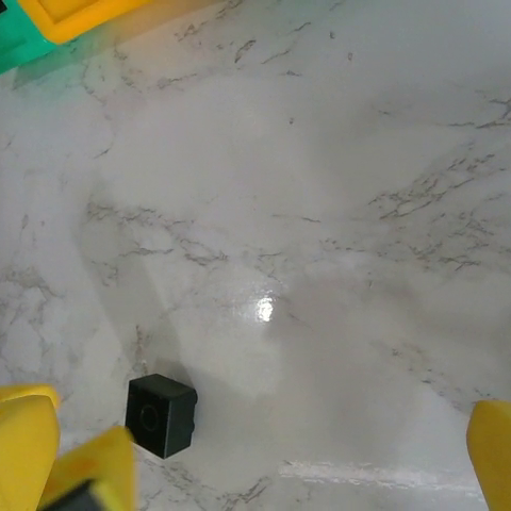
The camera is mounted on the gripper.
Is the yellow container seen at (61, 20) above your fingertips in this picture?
yes
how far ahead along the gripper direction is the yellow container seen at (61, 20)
roughly 20.4 centimetres
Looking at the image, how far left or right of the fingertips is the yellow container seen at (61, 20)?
left by 11.8 centimetres
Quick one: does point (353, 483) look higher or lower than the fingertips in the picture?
lower
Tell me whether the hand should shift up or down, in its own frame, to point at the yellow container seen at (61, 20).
up
